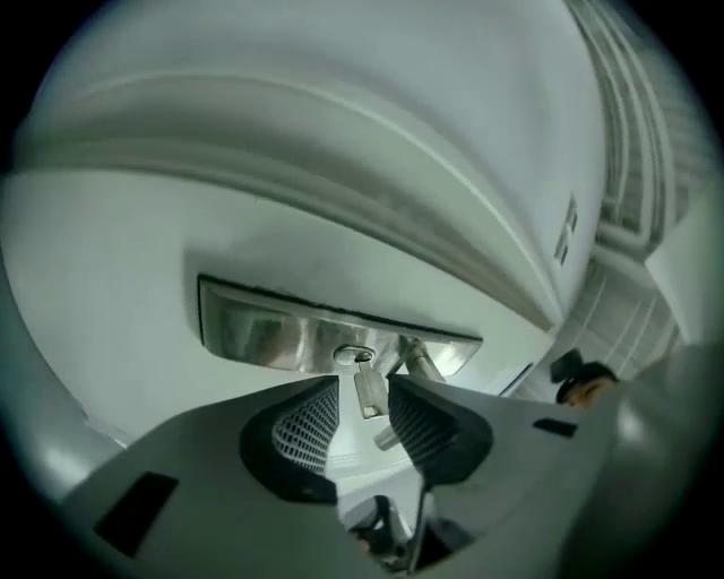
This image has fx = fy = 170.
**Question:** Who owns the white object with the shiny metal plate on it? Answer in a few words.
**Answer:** Can't tell from the photo.

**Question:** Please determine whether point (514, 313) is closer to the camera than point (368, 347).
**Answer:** nope

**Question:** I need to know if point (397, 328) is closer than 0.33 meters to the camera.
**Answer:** yep

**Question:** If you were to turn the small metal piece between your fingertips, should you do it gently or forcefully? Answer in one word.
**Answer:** Gently

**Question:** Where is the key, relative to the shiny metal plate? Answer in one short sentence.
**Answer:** The key is in the keyhole of the shiny metal plate.

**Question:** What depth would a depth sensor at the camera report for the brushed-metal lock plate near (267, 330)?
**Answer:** 0.110 meters

